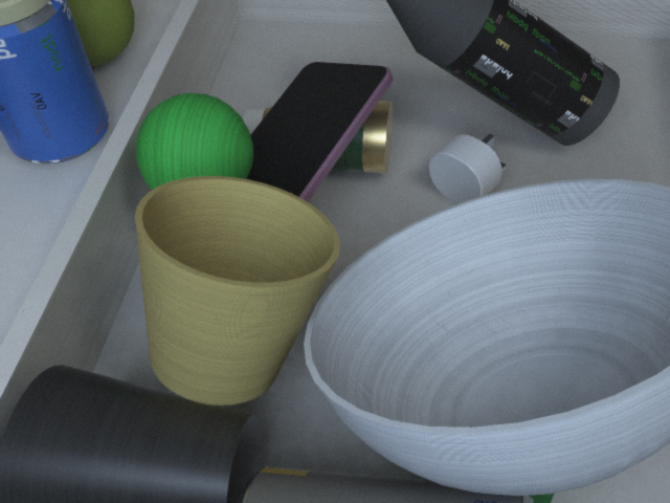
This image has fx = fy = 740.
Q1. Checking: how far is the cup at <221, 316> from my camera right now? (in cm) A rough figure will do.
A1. 31 cm

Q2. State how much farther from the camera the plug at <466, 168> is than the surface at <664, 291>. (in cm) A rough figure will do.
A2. 12 cm

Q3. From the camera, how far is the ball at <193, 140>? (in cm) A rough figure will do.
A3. 40 cm

